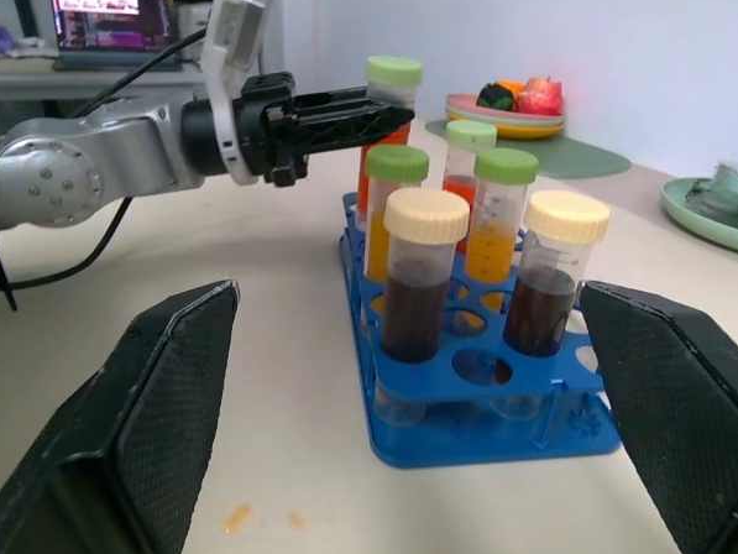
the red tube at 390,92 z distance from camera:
29.8cm.
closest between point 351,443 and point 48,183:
Point 351,443.
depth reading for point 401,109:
29.8cm.
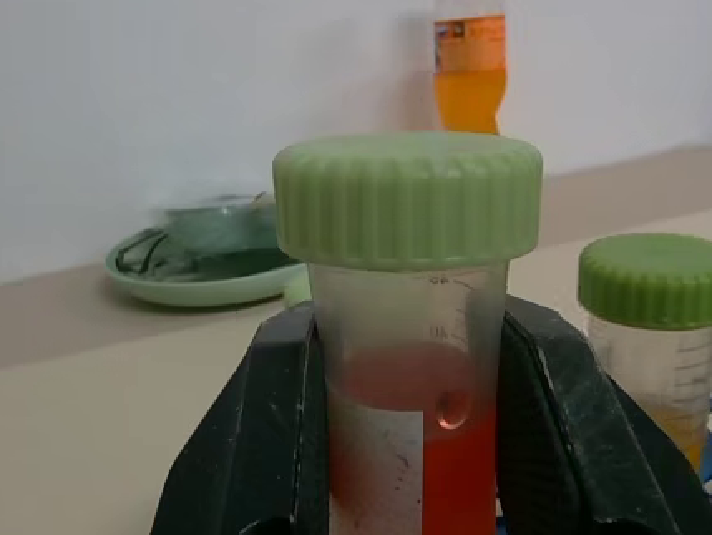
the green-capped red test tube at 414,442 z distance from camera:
8.0cm.
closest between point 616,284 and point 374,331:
Point 374,331.
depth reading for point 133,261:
50.8cm.
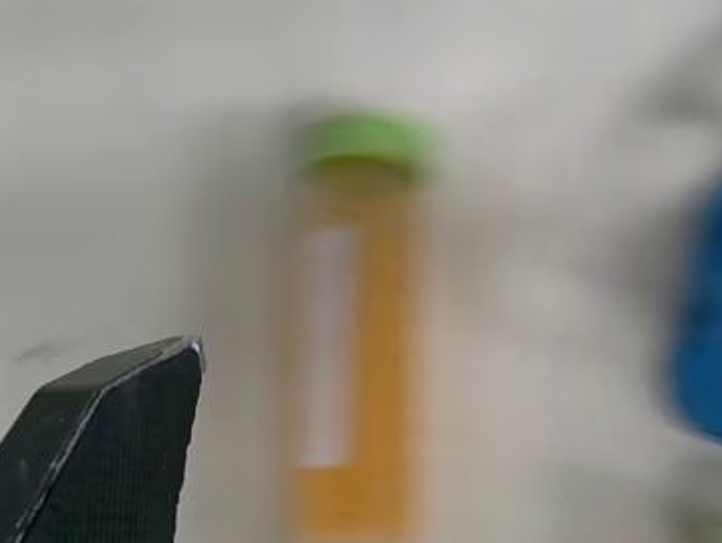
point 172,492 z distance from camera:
8.9cm.
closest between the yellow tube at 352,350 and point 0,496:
Point 0,496.
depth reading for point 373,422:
18.6cm.
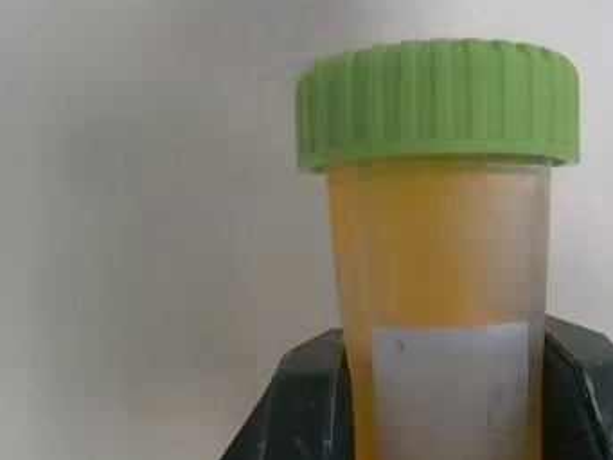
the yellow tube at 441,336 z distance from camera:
7.6cm.
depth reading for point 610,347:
8.0cm.
